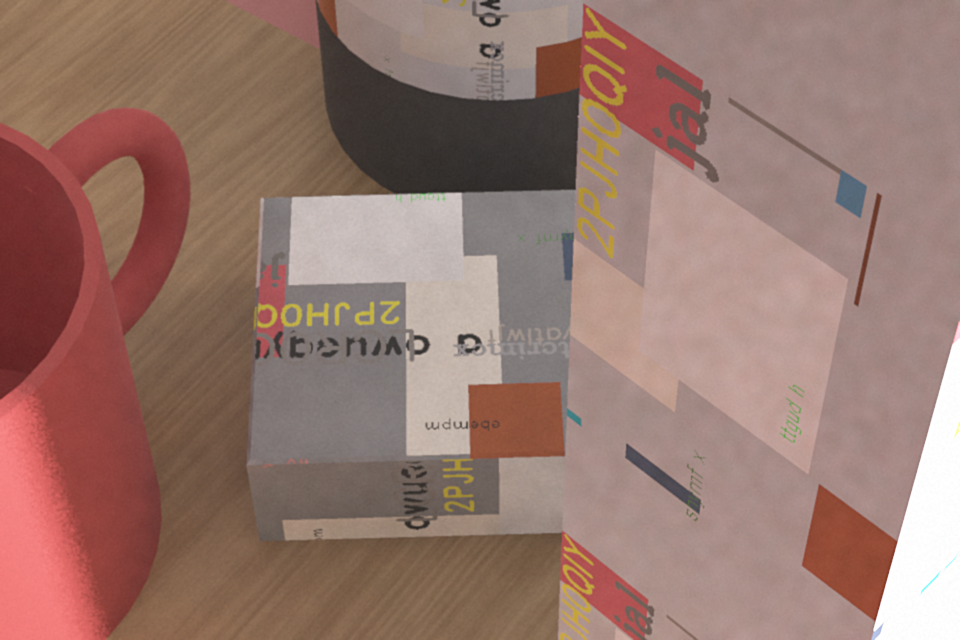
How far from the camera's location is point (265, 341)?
0.429m

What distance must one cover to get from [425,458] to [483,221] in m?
0.064

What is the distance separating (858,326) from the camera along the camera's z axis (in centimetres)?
22.1

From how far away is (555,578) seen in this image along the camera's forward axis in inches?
16.81

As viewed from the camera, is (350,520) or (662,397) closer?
(662,397)

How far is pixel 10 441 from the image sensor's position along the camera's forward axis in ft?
1.167

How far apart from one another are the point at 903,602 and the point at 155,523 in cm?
20.9

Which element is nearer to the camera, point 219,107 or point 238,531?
point 238,531

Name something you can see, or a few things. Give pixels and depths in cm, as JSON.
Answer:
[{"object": "box", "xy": [411, 365], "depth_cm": 42.5}]

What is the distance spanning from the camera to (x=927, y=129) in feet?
0.637

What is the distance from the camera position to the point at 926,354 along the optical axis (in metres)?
0.215

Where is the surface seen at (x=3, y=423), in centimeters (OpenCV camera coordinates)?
(-8.2, 1.8, 35.1)

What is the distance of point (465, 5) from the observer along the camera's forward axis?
0.437 meters

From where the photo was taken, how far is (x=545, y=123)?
0.466m

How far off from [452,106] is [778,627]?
21.3 centimetres

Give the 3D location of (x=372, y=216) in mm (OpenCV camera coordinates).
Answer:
(-24, -23, 450)

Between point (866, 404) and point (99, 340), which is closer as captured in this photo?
point (866, 404)

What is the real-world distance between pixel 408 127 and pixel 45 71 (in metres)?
0.108
